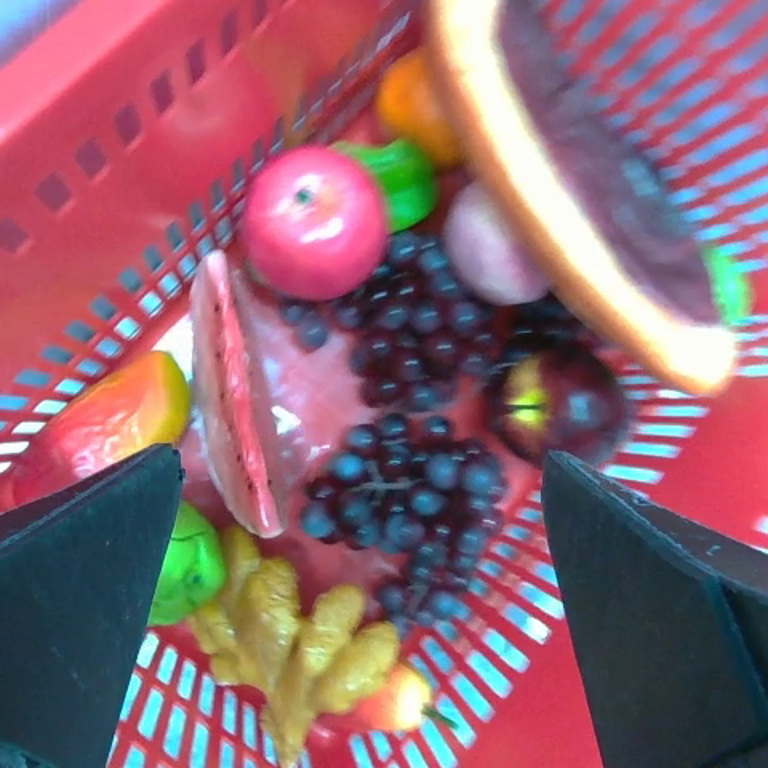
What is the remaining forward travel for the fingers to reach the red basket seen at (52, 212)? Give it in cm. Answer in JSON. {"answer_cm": 8.5}
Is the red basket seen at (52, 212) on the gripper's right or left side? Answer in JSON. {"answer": "left"}
